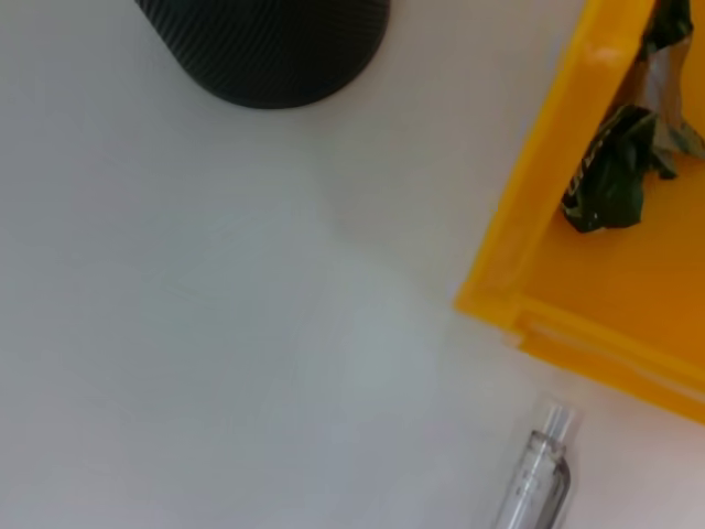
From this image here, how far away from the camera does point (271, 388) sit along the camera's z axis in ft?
0.694

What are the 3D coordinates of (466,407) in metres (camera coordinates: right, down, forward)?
(0.033, 0.044, 0.207)

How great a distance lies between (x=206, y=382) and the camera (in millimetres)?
213

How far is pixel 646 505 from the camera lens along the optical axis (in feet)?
0.654

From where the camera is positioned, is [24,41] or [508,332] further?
[24,41]

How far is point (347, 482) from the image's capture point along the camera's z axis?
20.5 centimetres

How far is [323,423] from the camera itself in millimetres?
209

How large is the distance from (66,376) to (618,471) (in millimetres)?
174

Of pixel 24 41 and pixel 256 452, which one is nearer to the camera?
pixel 256 452

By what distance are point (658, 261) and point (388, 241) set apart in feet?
0.274

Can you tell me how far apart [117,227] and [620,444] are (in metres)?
0.174

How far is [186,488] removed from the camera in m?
0.208

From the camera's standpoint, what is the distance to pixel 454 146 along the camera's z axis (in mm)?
222

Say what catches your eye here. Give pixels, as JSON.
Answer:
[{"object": "yellow trash can", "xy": [550, 220]}]

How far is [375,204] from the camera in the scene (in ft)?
0.721

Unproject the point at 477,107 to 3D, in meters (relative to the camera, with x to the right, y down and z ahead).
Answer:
(0.039, -0.053, 0.223)

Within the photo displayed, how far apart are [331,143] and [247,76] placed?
35mm

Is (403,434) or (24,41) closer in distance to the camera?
(403,434)
